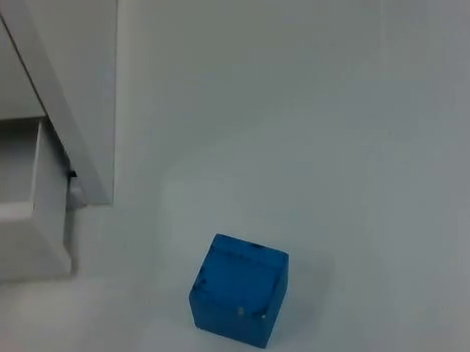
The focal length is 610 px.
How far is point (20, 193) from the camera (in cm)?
45.1
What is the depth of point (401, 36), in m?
0.566
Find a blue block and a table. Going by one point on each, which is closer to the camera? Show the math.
Blue block: pixel (241, 290), depth ≈ 37.5 cm
Table: pixel (427, 151), depth ≈ 49.5 cm
Depths: 37.5 < 49.5
Closer to the camera: blue block
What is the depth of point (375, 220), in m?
0.461
